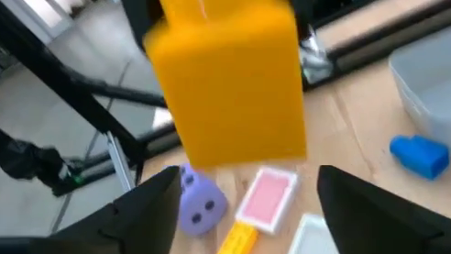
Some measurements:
**Looking at a transparency of this image from its reverse side, is the blue brick at pixel (422,153) to the right or left?
A) right B) left**
B) left

**Would tapping the blue brick at pixel (422,153) from the right move it closer to the middle of the image?
A) yes B) no**
A) yes

